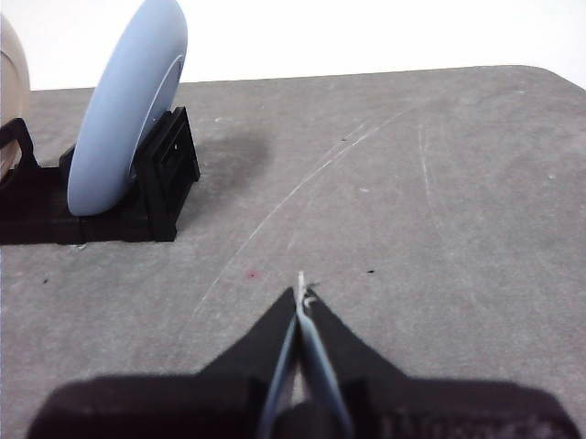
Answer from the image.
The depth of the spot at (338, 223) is 36.2 cm.
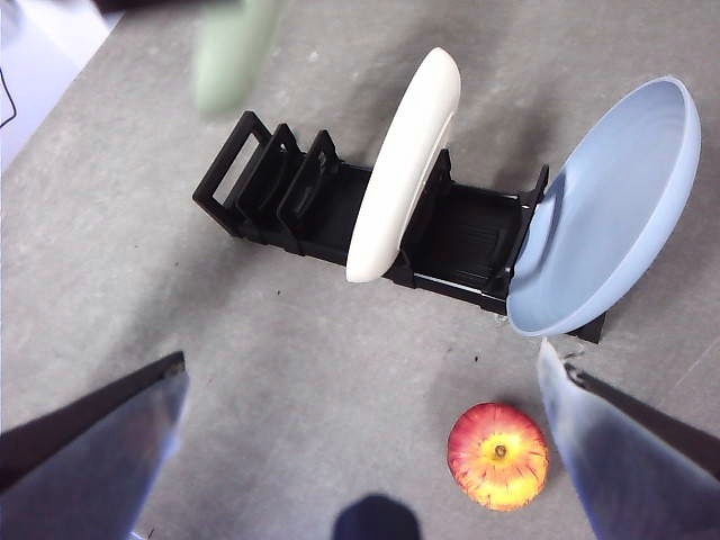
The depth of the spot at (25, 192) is 73.4 cm.
